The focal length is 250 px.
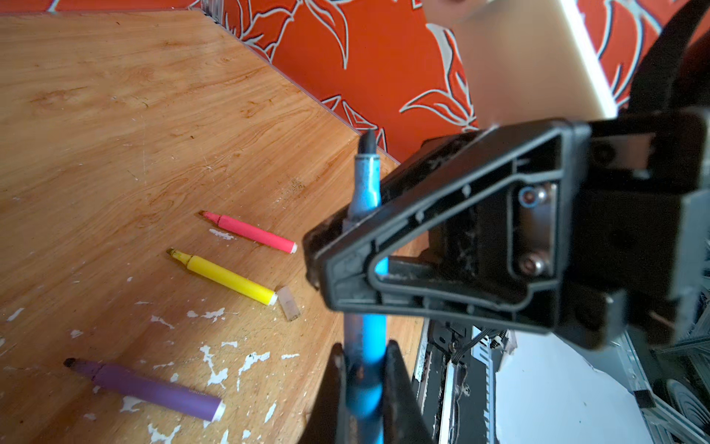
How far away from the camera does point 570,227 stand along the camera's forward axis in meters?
0.079

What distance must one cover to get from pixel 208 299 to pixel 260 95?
0.380 metres

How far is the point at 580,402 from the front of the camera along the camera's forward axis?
16.79 inches

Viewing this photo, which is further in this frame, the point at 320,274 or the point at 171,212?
the point at 171,212

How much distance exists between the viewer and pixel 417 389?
31.2 cm

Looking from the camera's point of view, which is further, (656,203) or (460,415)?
(460,415)

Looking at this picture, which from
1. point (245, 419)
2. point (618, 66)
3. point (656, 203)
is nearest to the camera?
point (656, 203)

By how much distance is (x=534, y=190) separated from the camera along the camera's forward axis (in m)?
0.076

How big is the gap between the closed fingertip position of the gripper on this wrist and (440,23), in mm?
130

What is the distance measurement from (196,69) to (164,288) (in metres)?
0.386

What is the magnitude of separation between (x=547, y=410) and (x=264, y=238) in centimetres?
48.9

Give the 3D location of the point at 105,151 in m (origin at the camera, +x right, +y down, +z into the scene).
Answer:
(-0.307, -0.069, 0.298)

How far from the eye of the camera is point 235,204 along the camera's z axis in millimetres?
337

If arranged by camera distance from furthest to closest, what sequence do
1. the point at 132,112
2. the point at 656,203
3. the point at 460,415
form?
the point at 132,112, the point at 460,415, the point at 656,203

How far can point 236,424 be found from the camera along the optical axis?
0.720 feet

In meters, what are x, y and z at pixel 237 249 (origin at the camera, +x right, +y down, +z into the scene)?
(-0.151, 0.041, 0.306)

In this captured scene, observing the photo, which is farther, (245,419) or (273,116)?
(273,116)

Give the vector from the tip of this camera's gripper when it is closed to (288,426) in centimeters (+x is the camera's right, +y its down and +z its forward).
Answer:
(-6.7, 13.7, 14.1)

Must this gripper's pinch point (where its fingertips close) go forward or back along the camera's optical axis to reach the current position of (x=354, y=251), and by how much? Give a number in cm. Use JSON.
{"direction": "back", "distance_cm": 2.5}

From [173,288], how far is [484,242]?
0.295 metres

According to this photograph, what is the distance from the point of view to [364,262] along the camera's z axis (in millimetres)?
71

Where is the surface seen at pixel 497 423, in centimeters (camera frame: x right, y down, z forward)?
(18.3, 26.4, 33.4)

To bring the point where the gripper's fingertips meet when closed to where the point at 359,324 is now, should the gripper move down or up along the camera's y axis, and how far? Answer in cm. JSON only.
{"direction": "up", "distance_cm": 1.8}

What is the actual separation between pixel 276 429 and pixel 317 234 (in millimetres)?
240

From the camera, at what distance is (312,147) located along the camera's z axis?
0.478 metres

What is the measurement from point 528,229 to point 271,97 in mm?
533

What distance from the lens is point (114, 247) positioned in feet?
0.821
